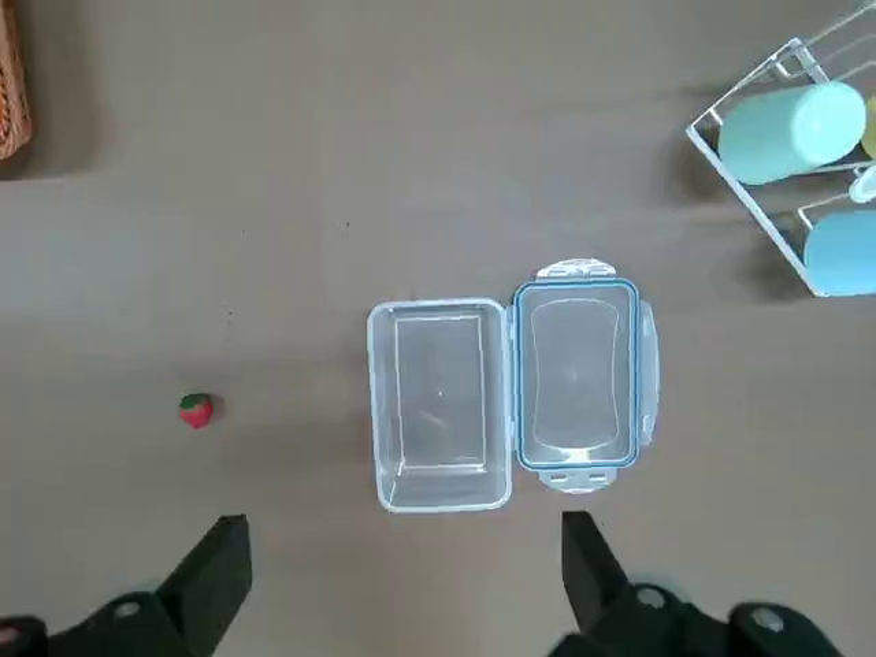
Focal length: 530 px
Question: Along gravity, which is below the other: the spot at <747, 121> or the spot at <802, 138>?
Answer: the spot at <747, 121>

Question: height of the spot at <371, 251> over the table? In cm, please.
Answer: roughly 0.0 centimeters

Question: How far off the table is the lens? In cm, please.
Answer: roughly 55.4 centimeters

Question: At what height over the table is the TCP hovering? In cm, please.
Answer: roughly 40.5 centimeters

